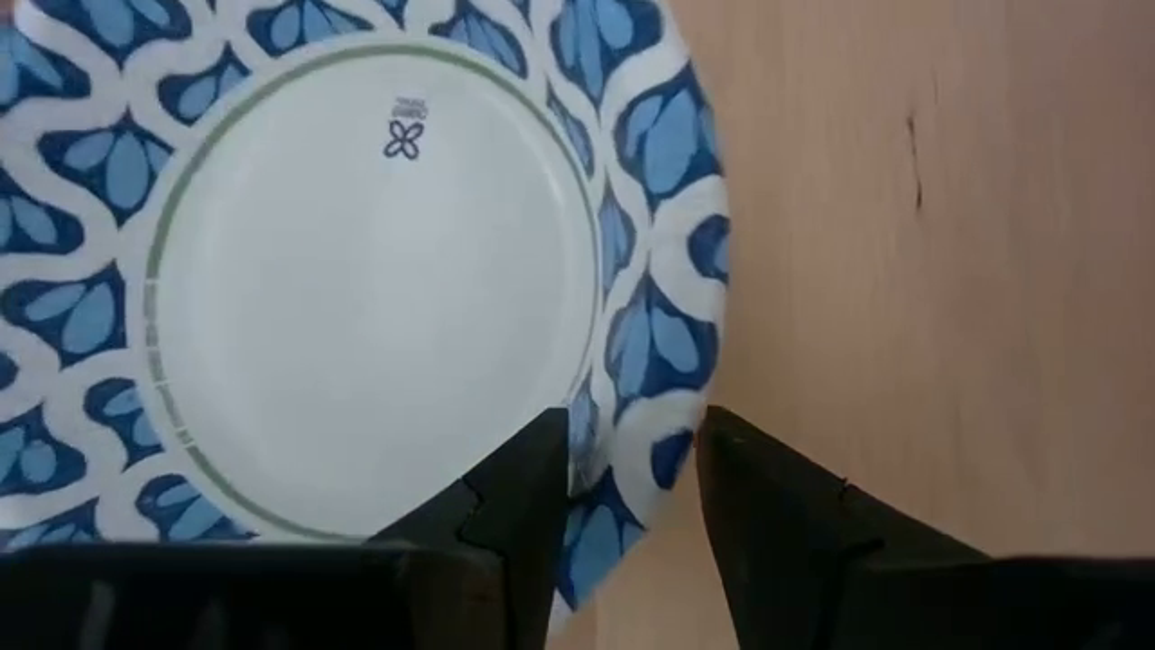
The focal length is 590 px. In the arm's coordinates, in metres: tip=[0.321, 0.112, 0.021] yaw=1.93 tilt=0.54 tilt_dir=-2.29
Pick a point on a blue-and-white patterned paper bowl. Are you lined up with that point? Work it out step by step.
Blue-and-white patterned paper bowl: at (134, 74)
Where the gripper would land: (636, 432)
Offset right in the picture ≈ -0.128 m
Offset up in the picture ≈ 0.090 m
Picture right, in the arm's axes = (cos(yaw), sin(yaw)) = (cos(1.93), sin(1.93)) = (-0.352, 0.936)
Picture up, in the arm's axes = (-sin(yaw), cos(yaw)) = (-0.936, -0.352)
Move = offset right · picture right + offset up · picture up = -0.128 · (-0.352, 0.936) + 0.090 · (-0.936, -0.352) = (-0.039, -0.151) m
New position = tip + move = (0.321, 0.112) + (-0.039, -0.151) = (0.282, -0.039) m
Length of the move = √((-0.039)² + (-0.151)²) = 0.156 m
Lined up (within 0.02 m)? 0.156 ≥ 0.02, so no
